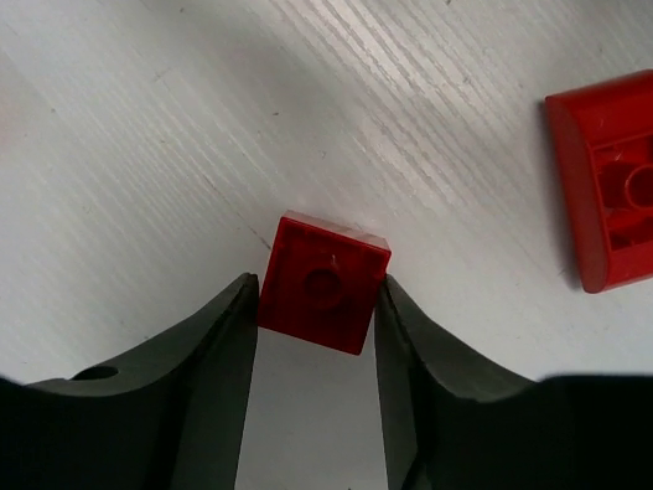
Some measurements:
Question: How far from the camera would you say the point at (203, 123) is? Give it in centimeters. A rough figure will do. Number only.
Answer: 15

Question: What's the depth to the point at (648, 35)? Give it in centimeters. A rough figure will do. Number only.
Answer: 14

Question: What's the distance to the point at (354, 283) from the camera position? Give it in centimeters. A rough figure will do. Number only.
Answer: 13

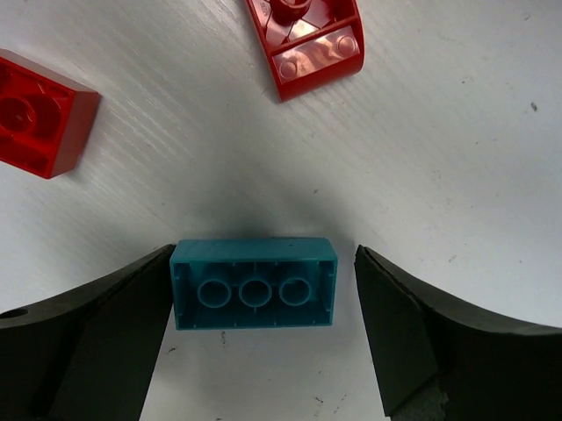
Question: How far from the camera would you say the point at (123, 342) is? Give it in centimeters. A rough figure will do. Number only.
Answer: 10

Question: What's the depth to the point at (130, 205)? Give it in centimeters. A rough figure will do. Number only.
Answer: 14

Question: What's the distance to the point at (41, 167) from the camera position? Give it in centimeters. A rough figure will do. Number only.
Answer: 12

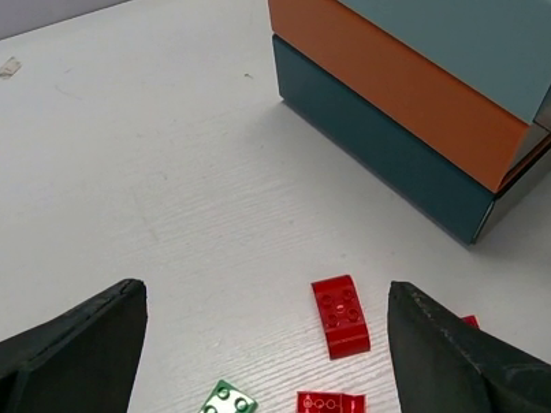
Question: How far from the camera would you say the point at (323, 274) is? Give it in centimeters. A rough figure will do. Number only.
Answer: 44

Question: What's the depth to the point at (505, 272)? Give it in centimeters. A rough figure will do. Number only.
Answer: 42

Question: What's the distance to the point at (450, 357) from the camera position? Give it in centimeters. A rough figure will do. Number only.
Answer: 9

